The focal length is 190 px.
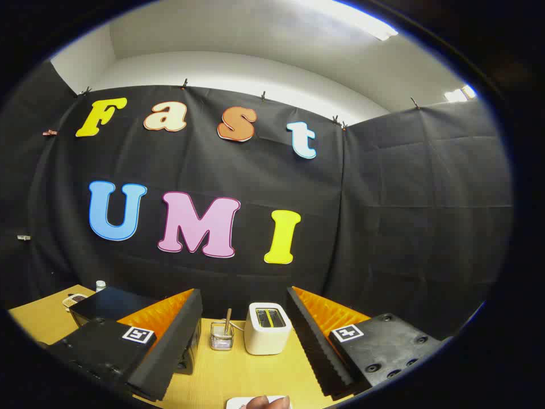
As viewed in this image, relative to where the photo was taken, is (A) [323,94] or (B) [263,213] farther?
(A) [323,94]

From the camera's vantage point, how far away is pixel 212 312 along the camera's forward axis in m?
0.74

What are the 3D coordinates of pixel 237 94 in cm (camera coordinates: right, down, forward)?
(-18.0, -74.8, 90.4)

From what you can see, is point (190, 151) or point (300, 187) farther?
point (300, 187)

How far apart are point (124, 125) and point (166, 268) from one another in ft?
2.89

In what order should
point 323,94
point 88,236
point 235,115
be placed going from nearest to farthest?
point 88,236
point 235,115
point 323,94

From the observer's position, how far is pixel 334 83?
51.51 inches

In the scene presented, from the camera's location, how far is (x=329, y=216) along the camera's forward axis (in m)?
1.04

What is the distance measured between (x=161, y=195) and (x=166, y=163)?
175mm

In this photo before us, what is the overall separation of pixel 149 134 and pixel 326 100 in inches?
49.75

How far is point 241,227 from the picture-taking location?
845 mm

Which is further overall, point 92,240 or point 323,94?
point 323,94

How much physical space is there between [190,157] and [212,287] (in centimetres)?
71.5

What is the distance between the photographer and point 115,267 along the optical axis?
23.40 inches

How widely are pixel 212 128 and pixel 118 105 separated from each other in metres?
0.64

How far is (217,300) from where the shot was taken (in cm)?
76.1

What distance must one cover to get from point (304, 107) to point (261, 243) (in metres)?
1.03

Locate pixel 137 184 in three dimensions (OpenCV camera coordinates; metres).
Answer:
(-0.610, -0.112, 0.683)

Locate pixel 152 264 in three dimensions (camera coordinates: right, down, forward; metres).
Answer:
(-0.533, 0.311, 0.674)

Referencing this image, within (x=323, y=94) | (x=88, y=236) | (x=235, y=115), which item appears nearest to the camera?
(x=88, y=236)

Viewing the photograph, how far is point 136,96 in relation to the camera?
68.2 cm

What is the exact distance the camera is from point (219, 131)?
845 millimetres

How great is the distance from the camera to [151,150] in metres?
0.72
